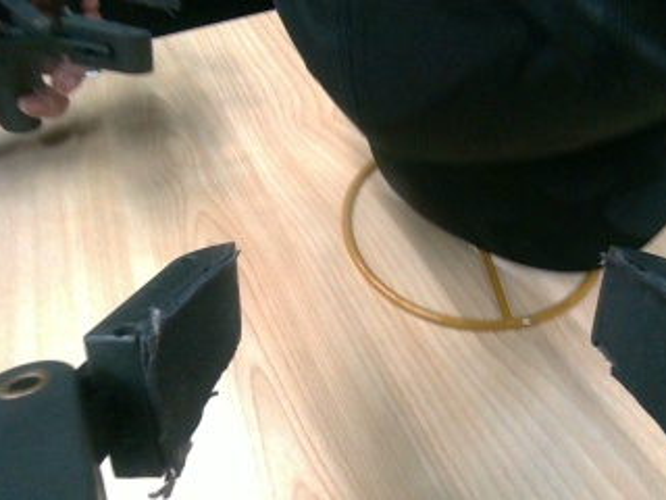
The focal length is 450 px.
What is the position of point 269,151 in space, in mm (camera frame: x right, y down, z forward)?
(-45, -72, 334)

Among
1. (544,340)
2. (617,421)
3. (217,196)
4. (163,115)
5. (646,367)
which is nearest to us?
(646,367)

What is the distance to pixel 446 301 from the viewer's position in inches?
9.60

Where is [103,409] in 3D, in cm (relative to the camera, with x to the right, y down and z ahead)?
(-3.3, 2.3, 6.9)

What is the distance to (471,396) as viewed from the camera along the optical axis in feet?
0.690

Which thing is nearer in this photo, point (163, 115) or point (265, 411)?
point (265, 411)

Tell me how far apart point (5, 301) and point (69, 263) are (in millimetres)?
36

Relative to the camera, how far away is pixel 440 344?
22.8 cm

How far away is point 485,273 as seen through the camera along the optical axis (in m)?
0.252

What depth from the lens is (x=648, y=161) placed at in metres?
0.200

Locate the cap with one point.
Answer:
(535, 103)

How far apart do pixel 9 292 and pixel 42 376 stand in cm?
25.0

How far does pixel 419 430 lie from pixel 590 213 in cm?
13.6

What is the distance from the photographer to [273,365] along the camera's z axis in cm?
22.9

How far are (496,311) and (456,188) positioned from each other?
0.227 ft

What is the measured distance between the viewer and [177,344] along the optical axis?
74 mm

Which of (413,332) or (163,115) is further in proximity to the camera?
(163,115)

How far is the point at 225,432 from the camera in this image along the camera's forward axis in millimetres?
211
